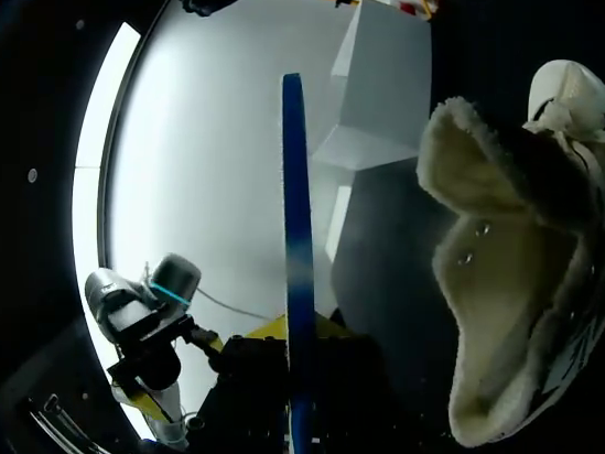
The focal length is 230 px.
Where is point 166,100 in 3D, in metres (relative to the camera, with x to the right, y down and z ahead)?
(-1.048, -0.984, 1.388)

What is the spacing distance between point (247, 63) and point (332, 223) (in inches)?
53.10

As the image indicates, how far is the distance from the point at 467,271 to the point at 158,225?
1.911 m

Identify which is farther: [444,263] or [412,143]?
[412,143]

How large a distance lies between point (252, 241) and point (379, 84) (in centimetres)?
145.8

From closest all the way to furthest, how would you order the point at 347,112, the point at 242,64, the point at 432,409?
1. the point at 432,409
2. the point at 347,112
3. the point at 242,64

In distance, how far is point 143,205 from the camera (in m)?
1.539

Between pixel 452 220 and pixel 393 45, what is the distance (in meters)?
0.290

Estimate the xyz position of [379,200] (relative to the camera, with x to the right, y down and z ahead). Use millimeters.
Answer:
(161, -57, 465)

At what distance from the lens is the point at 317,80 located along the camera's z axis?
141.4 cm

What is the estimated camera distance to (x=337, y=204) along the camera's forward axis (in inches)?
62.11

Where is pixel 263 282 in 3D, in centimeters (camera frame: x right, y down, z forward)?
(-28.8, 41.4, 168.7)

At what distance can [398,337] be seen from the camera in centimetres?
27.9

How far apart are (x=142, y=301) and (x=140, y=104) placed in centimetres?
191.7

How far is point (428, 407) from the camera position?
0.545ft

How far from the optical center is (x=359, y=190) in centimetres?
61.3

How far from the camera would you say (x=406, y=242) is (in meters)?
0.327

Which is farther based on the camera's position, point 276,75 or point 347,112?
point 276,75

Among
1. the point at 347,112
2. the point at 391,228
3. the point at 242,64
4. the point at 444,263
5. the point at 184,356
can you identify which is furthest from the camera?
the point at 184,356

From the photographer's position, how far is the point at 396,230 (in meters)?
0.367

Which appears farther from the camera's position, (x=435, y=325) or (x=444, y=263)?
(x=435, y=325)

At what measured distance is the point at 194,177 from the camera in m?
1.520

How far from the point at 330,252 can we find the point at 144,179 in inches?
61.03
